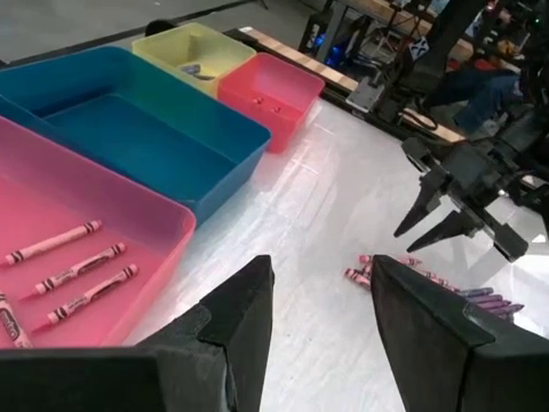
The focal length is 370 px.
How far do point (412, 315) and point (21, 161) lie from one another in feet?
1.327

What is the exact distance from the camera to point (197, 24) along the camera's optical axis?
0.641 meters

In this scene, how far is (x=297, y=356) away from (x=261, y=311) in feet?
0.902

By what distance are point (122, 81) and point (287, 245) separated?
32.9 cm

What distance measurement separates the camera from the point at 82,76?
1.564ft

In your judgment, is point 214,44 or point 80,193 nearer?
point 80,193

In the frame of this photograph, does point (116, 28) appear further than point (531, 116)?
Yes

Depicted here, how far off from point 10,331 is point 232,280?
264mm

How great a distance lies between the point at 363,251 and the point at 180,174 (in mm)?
248

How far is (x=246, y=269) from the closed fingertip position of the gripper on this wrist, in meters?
0.025

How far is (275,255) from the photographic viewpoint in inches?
16.31

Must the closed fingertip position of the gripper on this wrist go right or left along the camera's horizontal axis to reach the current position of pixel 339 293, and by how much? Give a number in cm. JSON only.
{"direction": "right", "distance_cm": 5.7}

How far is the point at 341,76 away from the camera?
2.772 feet

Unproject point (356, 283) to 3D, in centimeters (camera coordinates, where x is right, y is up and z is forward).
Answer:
(9.4, -8.9, 42.1)

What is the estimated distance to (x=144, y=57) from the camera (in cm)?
50.4

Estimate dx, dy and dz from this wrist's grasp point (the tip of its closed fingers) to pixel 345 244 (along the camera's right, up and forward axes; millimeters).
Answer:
(76, -28, 354)

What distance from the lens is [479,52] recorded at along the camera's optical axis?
1759 millimetres

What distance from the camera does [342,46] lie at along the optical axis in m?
2.280

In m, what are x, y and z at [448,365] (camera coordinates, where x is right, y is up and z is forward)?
(0.030, -0.028, 0.063)

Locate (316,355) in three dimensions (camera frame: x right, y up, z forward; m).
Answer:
(0.039, -0.138, 0.340)

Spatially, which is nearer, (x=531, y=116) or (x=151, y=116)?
(x=531, y=116)

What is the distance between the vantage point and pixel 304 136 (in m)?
0.626

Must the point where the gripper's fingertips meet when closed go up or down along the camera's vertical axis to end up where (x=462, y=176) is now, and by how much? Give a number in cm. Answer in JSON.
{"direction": "up", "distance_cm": 5.1}

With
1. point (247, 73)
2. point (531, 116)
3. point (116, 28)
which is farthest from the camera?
point (116, 28)

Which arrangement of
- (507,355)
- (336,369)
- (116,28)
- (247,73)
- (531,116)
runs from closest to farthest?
(507,355)
(336,369)
(531,116)
(247,73)
(116,28)

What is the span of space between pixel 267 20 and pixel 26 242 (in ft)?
11.587

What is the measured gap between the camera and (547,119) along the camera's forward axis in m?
0.369
